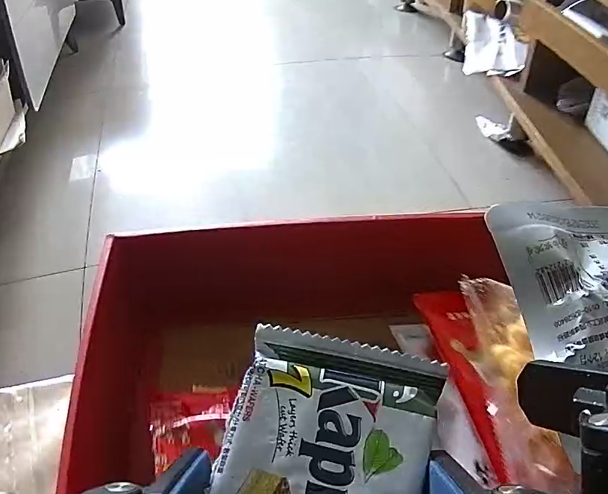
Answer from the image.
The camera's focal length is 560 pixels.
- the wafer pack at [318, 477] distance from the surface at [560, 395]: 7cm.
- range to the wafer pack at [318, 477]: 13cm.
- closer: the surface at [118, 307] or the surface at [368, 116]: The surface at [118, 307].
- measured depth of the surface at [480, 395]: 24cm.
